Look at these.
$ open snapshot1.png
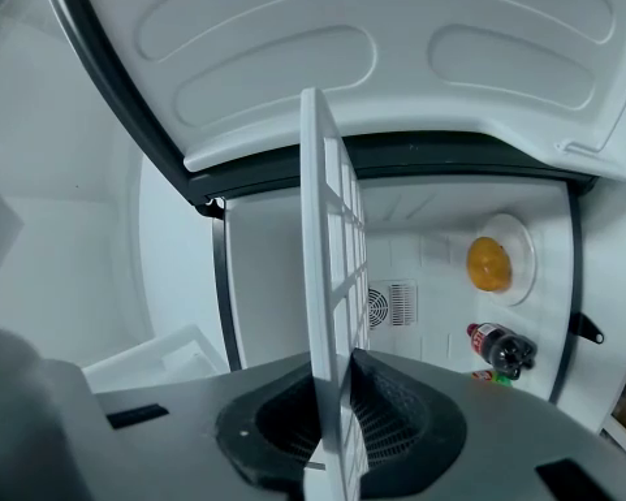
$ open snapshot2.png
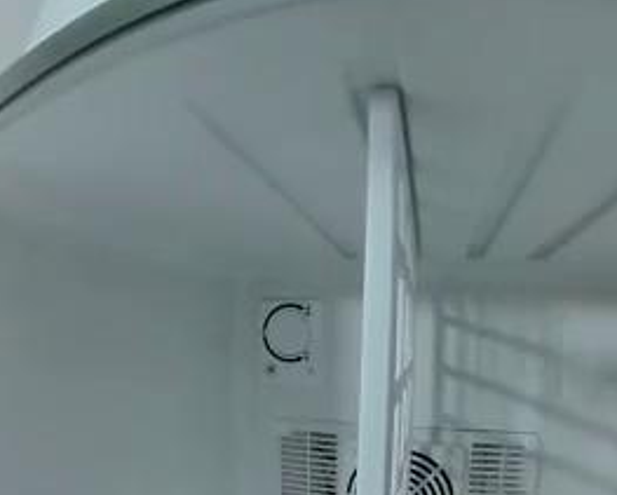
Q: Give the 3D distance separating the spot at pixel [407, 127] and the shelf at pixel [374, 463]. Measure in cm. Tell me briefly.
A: My estimate is 11 cm.
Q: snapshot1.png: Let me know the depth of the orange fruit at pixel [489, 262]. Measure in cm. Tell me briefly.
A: Somewhere near 23 cm.
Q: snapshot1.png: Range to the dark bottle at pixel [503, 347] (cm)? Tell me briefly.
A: The depth is 18 cm.
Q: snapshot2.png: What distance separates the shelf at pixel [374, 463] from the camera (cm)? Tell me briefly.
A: That's 8 cm.
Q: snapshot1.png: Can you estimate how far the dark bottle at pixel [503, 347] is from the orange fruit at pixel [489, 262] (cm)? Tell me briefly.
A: roughly 13 cm
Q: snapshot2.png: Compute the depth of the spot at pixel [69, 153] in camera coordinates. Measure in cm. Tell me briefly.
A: I'd say 14 cm.
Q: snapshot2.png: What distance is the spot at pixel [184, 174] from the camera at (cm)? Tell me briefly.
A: 14 cm.
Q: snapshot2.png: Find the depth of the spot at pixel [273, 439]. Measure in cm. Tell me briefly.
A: Roughly 26 cm from the viewpoint.
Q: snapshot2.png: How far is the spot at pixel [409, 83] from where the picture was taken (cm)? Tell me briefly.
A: 11 cm or so.
